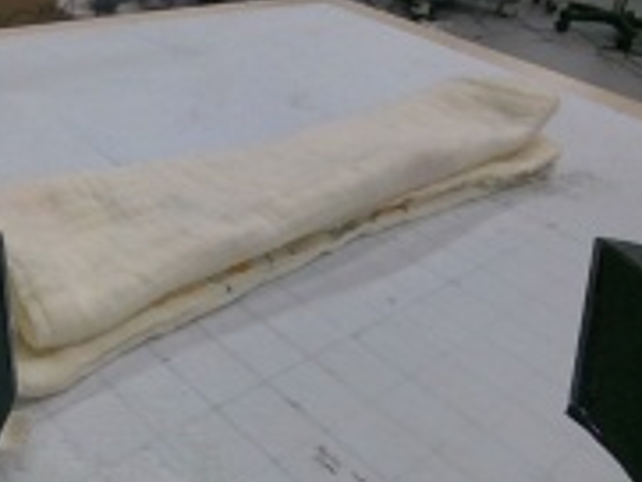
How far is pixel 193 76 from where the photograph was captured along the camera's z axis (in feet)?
1.443

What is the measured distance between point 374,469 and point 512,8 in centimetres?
384.9

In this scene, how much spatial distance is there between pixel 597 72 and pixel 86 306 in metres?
3.163

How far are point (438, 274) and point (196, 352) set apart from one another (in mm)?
107

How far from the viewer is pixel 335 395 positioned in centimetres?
23.0

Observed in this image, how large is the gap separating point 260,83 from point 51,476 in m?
0.306

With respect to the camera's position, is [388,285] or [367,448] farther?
[388,285]

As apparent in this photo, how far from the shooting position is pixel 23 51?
42.7 cm

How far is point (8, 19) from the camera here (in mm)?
2410

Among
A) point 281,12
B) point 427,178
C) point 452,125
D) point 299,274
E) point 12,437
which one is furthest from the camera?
point 281,12

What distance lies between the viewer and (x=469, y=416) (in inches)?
9.22

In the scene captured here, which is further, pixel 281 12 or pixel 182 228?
pixel 281 12

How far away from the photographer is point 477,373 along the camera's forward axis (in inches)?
9.95

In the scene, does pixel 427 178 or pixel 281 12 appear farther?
pixel 281 12

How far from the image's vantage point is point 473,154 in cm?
35.2

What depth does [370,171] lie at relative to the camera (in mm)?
300

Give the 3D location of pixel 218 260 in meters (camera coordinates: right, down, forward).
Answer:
(-0.034, 0.006, 0.250)

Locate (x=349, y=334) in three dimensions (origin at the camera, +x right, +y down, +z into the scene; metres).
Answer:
(0.008, 0.031, 0.256)

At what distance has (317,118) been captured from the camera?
1.361 ft

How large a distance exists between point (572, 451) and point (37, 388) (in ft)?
0.498

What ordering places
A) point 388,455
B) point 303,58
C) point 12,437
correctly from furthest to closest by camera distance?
point 303,58 → point 388,455 → point 12,437

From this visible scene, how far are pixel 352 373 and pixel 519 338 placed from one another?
0.068m

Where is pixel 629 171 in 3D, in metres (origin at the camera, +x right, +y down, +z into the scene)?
(0.160, -0.036, 0.429)
